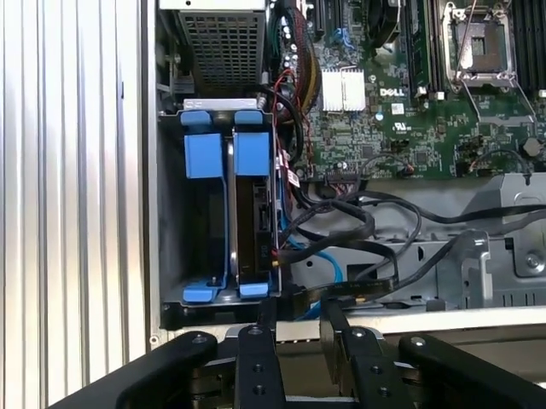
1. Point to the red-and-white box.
Red-and-white box not found.
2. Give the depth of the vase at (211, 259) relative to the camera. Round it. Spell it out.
Not in view.
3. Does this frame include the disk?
Yes.
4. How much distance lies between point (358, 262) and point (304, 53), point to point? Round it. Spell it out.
Eighteen centimetres.
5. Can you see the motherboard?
Yes.
